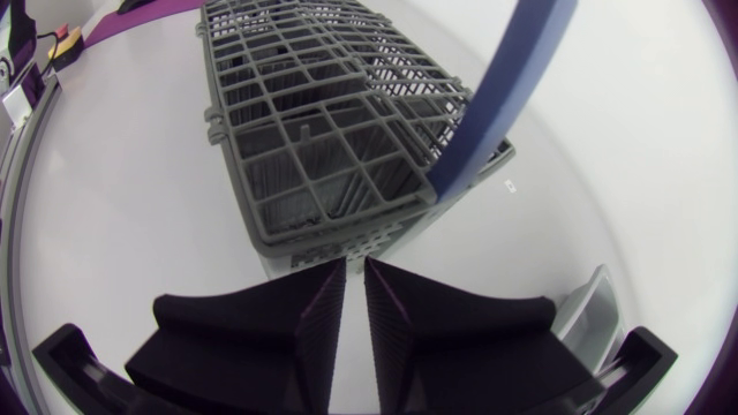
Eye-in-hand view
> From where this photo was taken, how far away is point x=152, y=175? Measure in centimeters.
18.7 centimeters from the camera.
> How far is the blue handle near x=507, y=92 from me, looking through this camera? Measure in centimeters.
Maybe 6.1 centimeters.
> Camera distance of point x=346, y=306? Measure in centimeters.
18.2 centimeters from the camera.
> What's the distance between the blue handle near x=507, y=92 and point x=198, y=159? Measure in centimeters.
Roughly 24.0 centimeters in a straight line.
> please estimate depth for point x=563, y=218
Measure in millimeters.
Roughly 311 millimeters.
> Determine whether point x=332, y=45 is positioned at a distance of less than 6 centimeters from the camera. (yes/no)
No.
